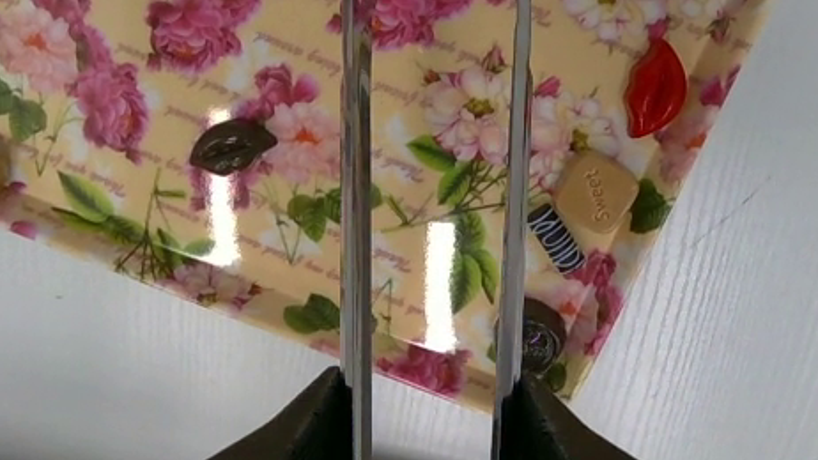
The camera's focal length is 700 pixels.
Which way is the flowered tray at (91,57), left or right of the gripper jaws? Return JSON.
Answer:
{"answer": "left"}
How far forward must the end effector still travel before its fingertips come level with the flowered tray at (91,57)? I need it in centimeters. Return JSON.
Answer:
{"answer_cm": 14.8}
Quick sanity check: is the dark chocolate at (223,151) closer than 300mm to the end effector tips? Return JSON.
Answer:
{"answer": true}
